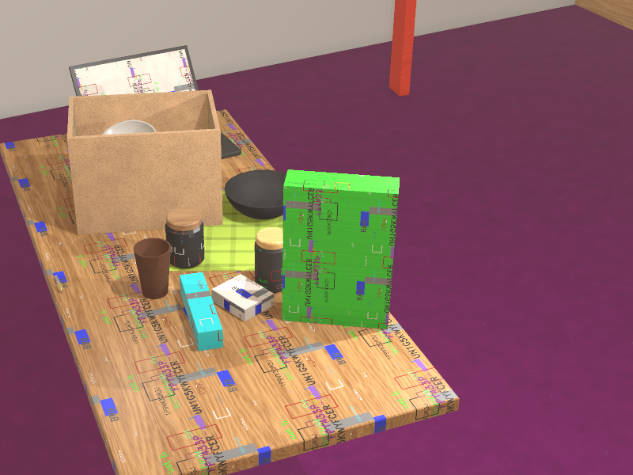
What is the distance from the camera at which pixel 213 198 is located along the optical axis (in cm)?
215.5

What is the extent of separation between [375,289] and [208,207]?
47.9cm

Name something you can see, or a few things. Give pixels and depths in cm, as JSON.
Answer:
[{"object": "cup", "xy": [153, 266], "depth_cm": 191.0}]

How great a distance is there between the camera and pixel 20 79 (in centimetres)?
431.4

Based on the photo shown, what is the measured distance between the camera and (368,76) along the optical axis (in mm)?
4840

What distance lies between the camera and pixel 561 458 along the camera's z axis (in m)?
2.725

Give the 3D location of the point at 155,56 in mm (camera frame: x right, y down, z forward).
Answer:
(-396, -445, 2556)

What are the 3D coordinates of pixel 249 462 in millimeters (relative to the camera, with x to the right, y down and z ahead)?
(-104, 351, 1621)

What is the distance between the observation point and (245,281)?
196.8cm

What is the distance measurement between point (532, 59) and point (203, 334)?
3.638 m

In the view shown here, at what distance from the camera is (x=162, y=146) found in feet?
6.796

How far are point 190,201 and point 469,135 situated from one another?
2392mm

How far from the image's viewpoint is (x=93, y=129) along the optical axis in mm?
2232

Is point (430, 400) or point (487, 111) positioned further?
point (487, 111)

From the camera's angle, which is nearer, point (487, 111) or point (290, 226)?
point (290, 226)

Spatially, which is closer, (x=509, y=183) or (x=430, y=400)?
(x=430, y=400)

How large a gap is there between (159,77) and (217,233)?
58.1 cm

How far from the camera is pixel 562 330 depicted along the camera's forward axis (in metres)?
3.202
